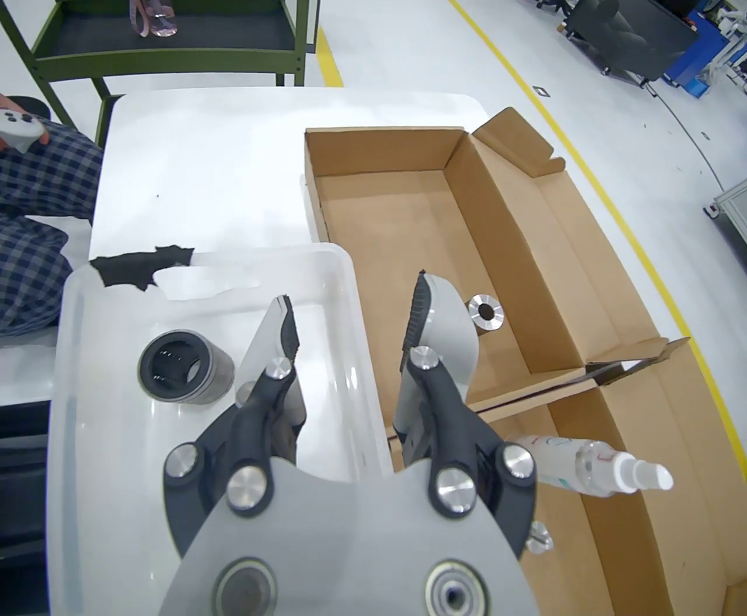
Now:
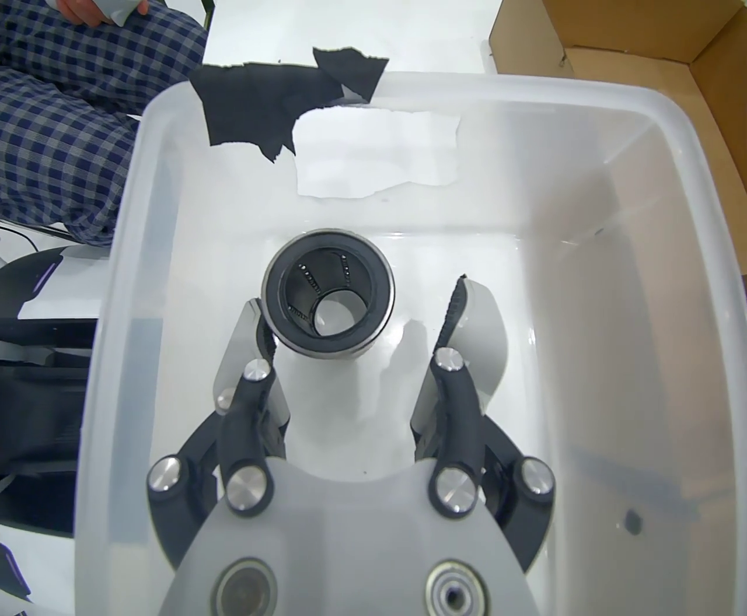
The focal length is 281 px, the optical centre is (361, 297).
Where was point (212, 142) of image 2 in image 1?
[106, 285]
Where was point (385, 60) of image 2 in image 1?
[192, 249]
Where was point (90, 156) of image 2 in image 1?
[2, 263]
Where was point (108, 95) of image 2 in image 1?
[11, 203]
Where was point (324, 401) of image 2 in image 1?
[198, 430]
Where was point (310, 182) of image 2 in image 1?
[172, 295]
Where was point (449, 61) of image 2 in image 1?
[281, 190]
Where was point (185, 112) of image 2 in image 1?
[89, 277]
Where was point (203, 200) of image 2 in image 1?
[102, 315]
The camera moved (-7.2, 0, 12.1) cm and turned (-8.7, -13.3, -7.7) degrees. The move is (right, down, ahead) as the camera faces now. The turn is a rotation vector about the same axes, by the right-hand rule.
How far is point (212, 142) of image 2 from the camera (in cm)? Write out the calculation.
Match in image 1: (106, 285)
Lens distortion: small
Corrected for the turn = (106, 285) rotated by (8.7, 13.3, 7.7) degrees = (207, 221)
Parallax in y = 221 − 142 = 79 px
Pixels from centre = 221 − 297 = -76 px
Depth = (focal length × move down − pixels from centre × move ahead) / parallax = (281 × 0 − (-76) × 12.1) / 79 = (0 − (-919.6)) / 79 = 919.6 / 79 = 11.6 cm
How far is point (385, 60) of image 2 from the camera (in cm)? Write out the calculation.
Match in image 1: (192, 249)
Lens distortion: too large to triangulate
Depth ≈ 8.7 cm
